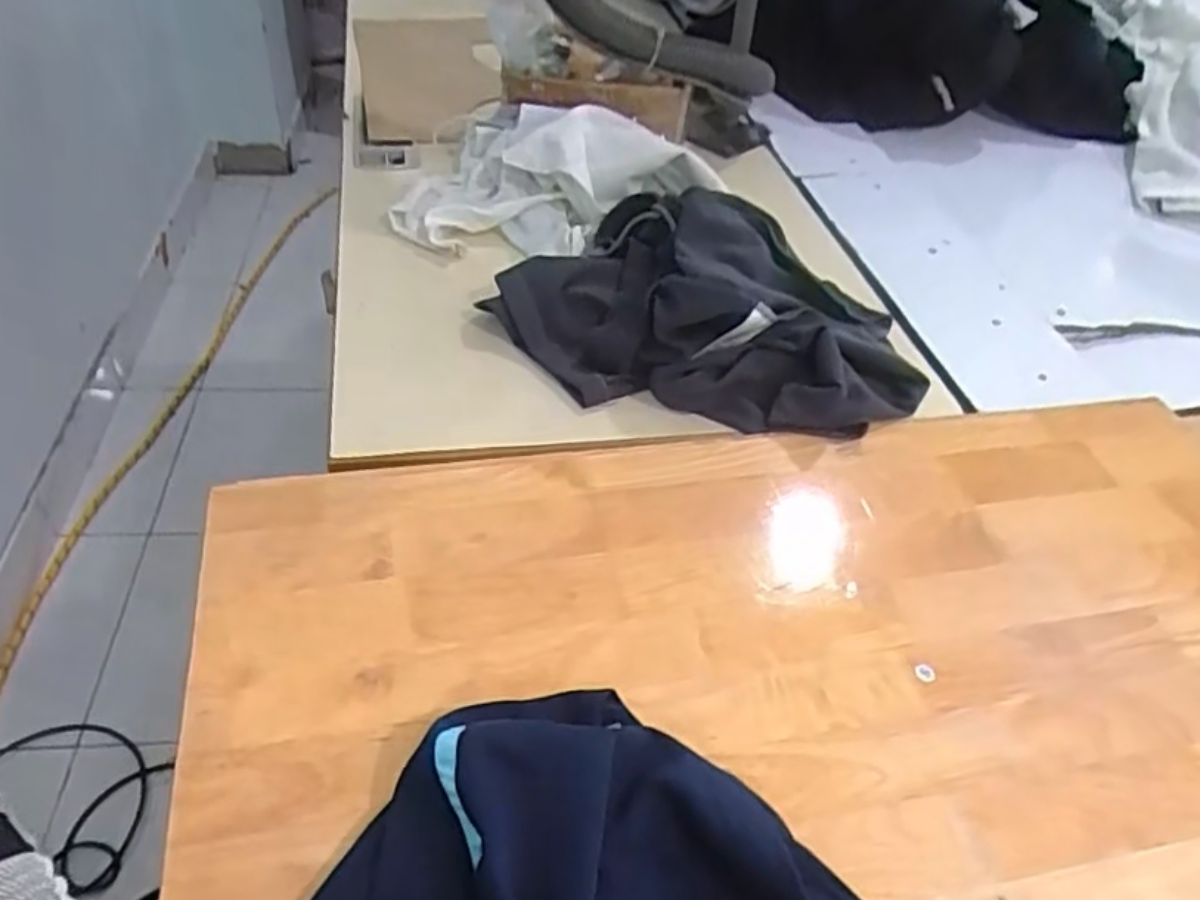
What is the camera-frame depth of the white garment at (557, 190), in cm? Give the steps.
Opposite edges: (407, 190), (726, 188)
Physical span across the view ≈ 32.7 cm
Span in pixels = √((726 − 407)² + (190 − 188)²) = 319 px
Focal length ≈ 850 px
Depth = focal length × physical span ÷ span in pixels = 850 × 32.7 ÷ 319 = 87.1 cm
